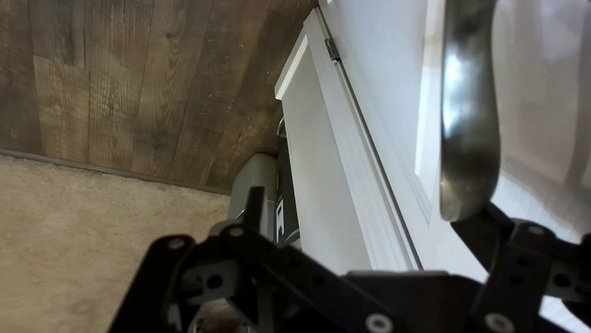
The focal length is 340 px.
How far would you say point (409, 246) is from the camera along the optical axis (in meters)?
0.441

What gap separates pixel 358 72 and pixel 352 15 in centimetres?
16.9

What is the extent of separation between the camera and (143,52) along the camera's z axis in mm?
1047

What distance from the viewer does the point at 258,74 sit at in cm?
114.2

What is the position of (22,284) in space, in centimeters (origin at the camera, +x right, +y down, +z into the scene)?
(-153.7, 65.5, 189.4)

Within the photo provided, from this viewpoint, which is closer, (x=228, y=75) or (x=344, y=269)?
(x=344, y=269)

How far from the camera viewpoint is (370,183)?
0.543 m

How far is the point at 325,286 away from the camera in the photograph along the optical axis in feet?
0.272

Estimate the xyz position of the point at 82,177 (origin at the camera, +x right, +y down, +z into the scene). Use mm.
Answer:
(-870, 41, 1373)

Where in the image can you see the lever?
(468, 116)

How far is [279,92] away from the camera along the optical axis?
1136 millimetres

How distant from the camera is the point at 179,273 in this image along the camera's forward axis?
0.095 metres

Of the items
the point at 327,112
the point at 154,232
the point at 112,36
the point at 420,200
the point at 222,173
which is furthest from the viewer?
the point at 154,232

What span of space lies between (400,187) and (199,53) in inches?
32.86

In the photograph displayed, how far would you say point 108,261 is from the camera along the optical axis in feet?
5.978

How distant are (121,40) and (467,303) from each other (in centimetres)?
116.2

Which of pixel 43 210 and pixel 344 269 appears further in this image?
pixel 43 210

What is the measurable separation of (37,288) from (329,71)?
2.154m
